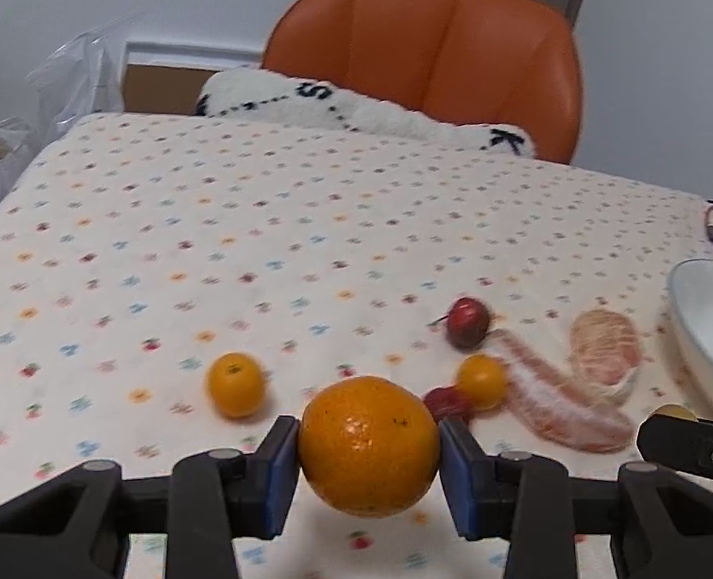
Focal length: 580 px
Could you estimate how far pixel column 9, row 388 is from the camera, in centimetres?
Its depth is about 20.8 cm.
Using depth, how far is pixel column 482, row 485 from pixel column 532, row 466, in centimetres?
Roughly 1.1 cm in a straight line.
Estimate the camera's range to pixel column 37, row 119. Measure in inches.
It's about 54.4 in away.
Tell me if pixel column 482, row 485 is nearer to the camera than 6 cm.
nope
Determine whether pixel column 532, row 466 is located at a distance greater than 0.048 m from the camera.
yep
